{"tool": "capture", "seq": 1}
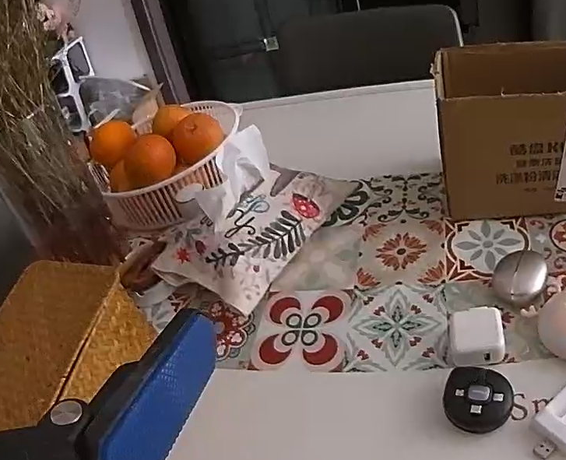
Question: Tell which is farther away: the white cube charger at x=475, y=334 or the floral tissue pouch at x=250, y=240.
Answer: The floral tissue pouch

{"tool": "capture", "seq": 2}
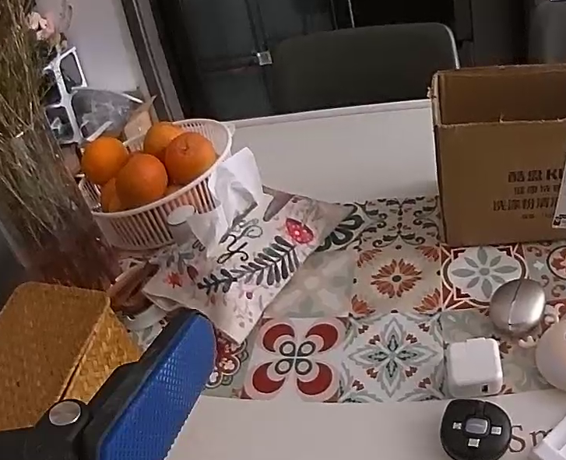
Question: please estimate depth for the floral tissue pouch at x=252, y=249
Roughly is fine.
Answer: Roughly 51 centimeters

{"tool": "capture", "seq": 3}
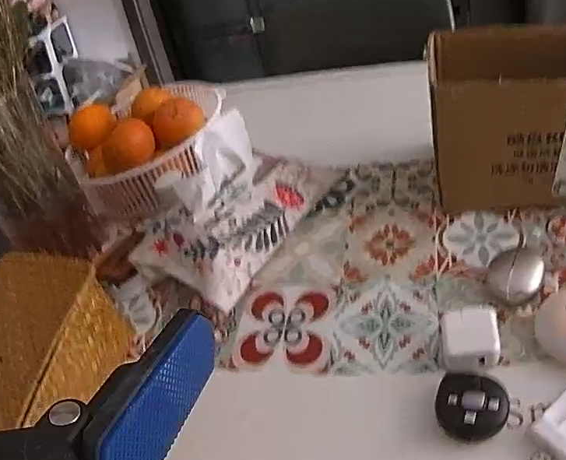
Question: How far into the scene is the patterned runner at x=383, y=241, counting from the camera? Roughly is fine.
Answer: Roughly 49 centimeters

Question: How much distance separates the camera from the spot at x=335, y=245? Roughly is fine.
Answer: Roughly 51 centimeters

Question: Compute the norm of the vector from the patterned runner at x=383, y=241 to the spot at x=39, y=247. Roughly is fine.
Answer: Roughly 40 centimeters

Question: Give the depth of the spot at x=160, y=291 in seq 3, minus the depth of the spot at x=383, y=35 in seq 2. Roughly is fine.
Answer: -32 centimeters

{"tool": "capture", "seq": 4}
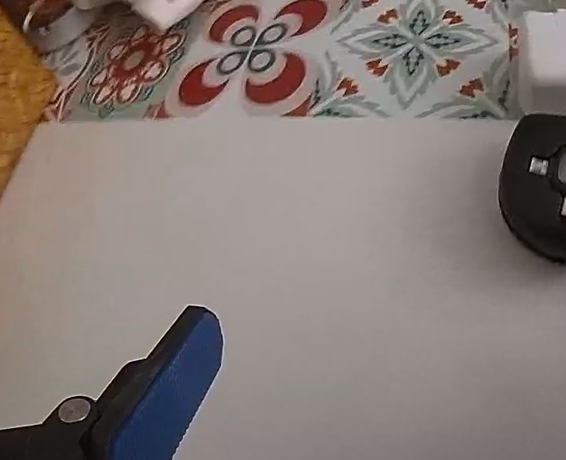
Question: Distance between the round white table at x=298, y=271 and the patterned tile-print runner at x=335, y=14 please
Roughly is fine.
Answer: Roughly 15 centimeters

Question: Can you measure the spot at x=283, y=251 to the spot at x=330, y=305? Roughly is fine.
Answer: Roughly 3 centimeters

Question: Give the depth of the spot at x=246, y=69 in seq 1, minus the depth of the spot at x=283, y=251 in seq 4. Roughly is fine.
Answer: 174 centimeters

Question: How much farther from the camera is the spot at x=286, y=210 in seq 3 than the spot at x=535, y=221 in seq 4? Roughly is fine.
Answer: 37 centimeters

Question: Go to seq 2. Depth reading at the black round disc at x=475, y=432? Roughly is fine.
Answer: Roughly 32 centimeters

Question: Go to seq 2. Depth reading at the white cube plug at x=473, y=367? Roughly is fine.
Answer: Roughly 36 centimeters

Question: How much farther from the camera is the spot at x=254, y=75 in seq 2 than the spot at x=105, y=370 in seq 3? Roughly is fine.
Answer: 147 centimeters

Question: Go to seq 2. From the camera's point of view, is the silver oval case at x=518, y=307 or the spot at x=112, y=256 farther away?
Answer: The spot at x=112, y=256

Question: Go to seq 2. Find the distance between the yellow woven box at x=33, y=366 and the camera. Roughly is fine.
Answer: Roughly 41 centimeters

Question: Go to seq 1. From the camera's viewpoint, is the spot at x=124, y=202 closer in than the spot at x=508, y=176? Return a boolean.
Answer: False

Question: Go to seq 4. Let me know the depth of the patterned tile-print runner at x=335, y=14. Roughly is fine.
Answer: Roughly 25 centimeters

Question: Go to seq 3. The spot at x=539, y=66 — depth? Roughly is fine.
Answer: Roughly 48 centimeters

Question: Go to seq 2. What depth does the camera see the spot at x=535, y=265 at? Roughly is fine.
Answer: Roughly 45 centimeters

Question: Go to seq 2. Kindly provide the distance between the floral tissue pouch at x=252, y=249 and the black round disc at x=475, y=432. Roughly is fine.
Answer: Roughly 29 centimeters

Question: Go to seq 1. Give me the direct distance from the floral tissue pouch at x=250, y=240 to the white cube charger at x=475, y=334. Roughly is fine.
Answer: Roughly 25 centimeters

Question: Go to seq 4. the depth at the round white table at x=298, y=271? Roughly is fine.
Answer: Roughly 19 centimeters

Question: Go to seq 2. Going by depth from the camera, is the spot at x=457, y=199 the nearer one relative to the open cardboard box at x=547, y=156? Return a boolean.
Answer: False

